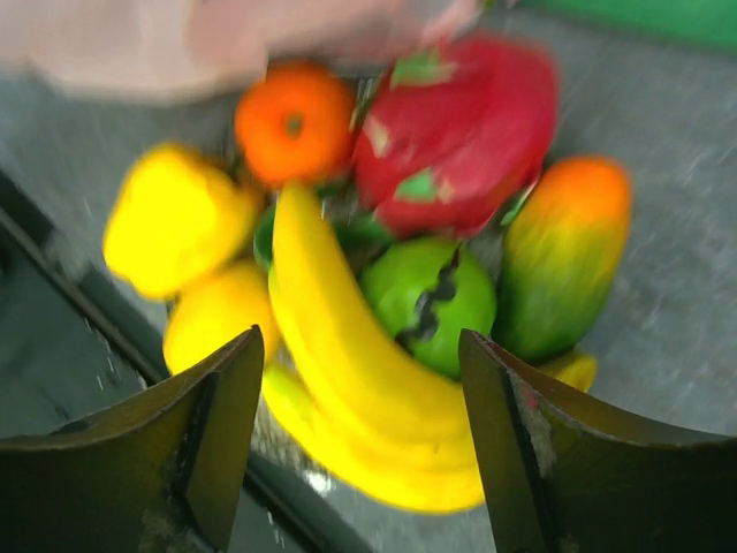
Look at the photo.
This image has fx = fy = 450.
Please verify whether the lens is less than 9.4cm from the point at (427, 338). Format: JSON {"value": false}
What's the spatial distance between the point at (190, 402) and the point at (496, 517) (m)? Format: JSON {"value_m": 0.08}
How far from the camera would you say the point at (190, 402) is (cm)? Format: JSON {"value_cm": 9}
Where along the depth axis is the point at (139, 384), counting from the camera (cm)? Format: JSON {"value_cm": 33}
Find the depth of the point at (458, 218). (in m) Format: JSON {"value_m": 0.24}
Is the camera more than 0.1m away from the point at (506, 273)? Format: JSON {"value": true}
